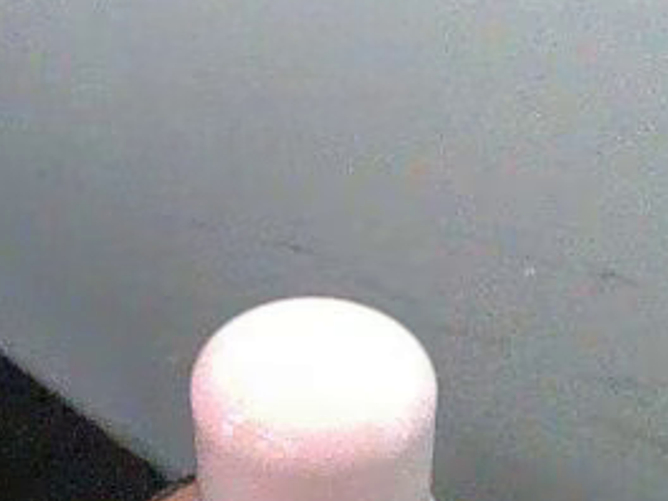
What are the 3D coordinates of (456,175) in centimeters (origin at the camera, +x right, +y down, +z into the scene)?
(5.4, -3.3, 45.0)

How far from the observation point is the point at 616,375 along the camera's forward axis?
1.344 ft

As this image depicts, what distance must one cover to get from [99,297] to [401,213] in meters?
0.280

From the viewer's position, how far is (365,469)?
12.0cm

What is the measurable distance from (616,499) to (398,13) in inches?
9.13

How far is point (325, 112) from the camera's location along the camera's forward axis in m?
0.501

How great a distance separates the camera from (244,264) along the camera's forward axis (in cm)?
56.2

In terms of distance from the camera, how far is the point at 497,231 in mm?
439

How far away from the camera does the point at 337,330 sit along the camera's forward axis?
13.1 centimetres

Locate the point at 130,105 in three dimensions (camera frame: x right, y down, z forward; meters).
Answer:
(-0.127, -0.091, 0.615)

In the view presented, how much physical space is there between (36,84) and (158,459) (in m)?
0.274

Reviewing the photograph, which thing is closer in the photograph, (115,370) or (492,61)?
(492,61)

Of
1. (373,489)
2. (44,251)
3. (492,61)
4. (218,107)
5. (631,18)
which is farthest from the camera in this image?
(44,251)

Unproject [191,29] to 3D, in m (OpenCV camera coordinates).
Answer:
(-0.081, -0.126, 0.562)

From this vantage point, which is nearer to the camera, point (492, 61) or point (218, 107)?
point (492, 61)

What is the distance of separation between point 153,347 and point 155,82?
170 mm

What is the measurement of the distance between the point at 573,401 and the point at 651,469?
0.135 ft

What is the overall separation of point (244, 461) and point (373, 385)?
0.060 ft

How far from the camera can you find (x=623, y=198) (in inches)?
15.59

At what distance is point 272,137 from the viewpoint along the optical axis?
0.531 m

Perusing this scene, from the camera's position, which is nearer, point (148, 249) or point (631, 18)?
point (631, 18)

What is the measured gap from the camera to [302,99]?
0.511 m

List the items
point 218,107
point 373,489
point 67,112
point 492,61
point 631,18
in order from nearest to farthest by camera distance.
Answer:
1. point 373,489
2. point 631,18
3. point 492,61
4. point 218,107
5. point 67,112
